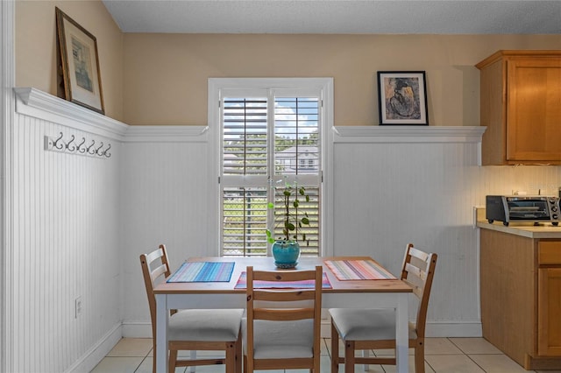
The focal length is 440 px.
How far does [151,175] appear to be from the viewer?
3553 mm

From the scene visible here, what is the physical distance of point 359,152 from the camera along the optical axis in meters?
3.56

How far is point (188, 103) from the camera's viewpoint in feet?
11.7

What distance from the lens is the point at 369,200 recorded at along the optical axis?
357 cm

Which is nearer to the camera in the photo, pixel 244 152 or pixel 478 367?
pixel 478 367

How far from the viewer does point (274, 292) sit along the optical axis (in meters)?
2.02

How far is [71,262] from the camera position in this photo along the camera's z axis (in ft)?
8.67

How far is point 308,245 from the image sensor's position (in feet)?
11.5

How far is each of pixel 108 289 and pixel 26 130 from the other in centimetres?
151

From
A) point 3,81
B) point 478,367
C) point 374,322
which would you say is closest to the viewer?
point 3,81

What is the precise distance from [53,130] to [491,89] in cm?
305

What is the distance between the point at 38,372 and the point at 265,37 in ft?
9.06

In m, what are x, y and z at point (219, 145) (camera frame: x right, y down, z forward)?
(-0.49, -0.33, 3.58)

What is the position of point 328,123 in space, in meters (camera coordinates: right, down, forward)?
(0.38, -0.51, 3.56)

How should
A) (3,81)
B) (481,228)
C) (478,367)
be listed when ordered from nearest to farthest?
(3,81) → (478,367) → (481,228)

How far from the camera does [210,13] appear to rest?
323 centimetres

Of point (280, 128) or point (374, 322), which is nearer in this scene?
point (374, 322)

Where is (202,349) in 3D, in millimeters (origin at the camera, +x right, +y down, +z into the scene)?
(-400, 843, 2289)

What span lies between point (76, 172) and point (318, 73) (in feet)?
6.43

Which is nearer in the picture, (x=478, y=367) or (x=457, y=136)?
(x=478, y=367)

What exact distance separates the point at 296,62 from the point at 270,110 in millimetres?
444

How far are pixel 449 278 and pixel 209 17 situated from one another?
109 inches

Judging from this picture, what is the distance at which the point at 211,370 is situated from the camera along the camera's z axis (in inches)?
115
